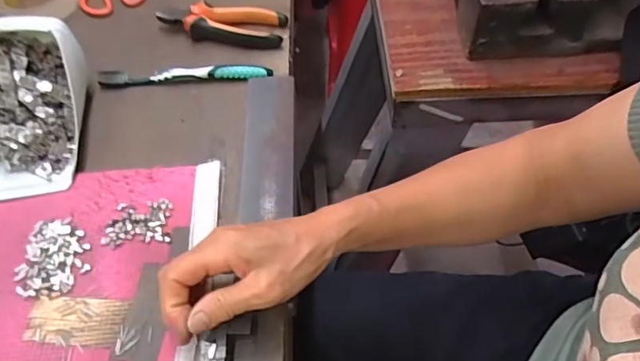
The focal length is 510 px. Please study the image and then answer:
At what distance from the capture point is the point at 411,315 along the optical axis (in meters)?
0.54

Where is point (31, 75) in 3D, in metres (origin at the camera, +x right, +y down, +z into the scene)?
(-0.284, -0.103, 0.495)

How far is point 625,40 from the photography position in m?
0.60

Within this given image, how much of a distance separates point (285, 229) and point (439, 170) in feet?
0.49

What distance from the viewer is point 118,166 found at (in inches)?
18.77

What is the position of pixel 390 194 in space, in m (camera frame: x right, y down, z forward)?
(0.055, 0.011, 0.399)

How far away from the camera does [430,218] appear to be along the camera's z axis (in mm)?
400

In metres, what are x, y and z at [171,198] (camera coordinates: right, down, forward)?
(-0.133, 0.016, 0.454)

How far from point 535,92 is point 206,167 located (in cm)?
38.9

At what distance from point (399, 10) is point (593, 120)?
0.36 m

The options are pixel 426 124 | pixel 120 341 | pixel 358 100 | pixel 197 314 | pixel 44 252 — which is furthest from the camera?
pixel 358 100

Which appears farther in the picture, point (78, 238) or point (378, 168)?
point (378, 168)

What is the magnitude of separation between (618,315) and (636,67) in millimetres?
409

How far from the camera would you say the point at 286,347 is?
393mm

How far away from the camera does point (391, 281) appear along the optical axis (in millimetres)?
577

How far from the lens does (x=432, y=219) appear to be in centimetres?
40.0

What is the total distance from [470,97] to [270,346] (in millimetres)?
377

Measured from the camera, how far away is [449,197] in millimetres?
401

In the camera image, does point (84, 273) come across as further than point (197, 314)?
Yes

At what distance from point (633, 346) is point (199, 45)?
501 millimetres

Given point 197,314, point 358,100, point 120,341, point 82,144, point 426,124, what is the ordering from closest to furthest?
point 197,314, point 120,341, point 82,144, point 426,124, point 358,100

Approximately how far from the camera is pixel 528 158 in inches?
15.86

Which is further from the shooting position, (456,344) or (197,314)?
(456,344)
